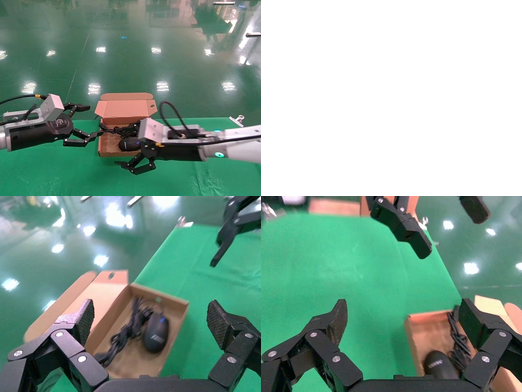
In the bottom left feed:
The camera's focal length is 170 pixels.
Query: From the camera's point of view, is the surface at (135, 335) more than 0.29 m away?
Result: Yes
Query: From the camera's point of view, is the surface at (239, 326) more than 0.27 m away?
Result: No
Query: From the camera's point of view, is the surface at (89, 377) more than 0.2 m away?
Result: No
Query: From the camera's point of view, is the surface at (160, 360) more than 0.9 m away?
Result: No
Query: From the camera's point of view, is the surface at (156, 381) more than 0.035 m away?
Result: Yes
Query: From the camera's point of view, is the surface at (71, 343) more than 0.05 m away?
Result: Yes
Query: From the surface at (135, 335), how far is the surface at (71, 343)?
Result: That's roughly 0.296 m.
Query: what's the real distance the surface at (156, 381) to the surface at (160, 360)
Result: It's about 0.307 m.
